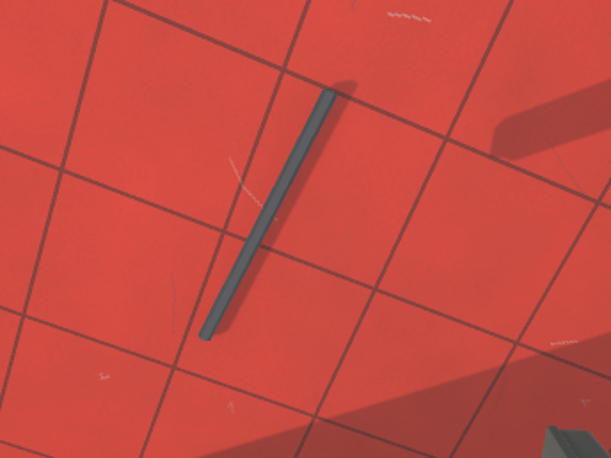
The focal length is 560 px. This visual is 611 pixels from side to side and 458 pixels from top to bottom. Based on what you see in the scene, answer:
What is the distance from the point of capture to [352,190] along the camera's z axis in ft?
0.445

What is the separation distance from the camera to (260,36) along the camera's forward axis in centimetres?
12.6

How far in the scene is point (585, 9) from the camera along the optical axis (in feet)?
0.408

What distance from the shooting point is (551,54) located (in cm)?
12.7

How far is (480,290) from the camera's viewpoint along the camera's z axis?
14.2cm

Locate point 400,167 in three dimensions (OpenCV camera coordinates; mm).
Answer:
(23, -14, 134)

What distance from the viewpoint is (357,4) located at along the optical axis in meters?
0.124

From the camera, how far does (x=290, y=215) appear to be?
13.7cm

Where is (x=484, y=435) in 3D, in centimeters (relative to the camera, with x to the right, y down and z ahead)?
(5.0, 5.8, 15.4)

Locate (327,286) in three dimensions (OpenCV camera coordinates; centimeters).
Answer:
(0.6, 1.5, 14.2)

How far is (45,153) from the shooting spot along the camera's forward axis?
134mm

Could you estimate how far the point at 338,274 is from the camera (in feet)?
0.464
